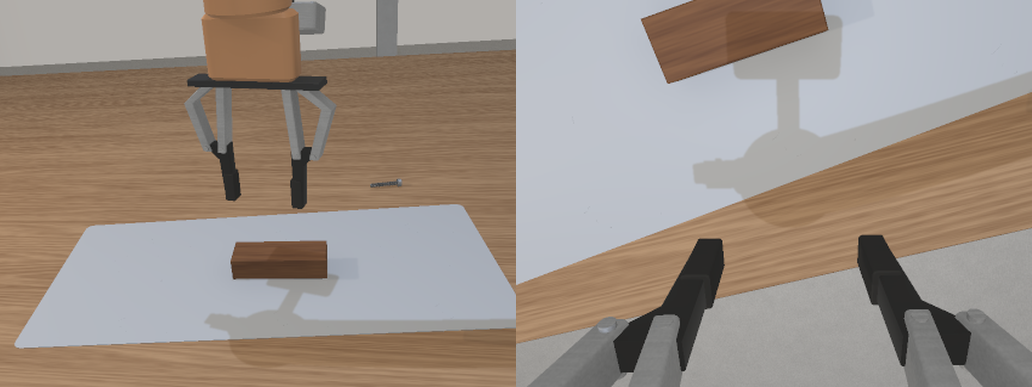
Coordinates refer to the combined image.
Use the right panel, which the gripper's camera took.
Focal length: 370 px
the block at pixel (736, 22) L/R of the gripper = left
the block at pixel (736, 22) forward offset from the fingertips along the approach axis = 113 mm
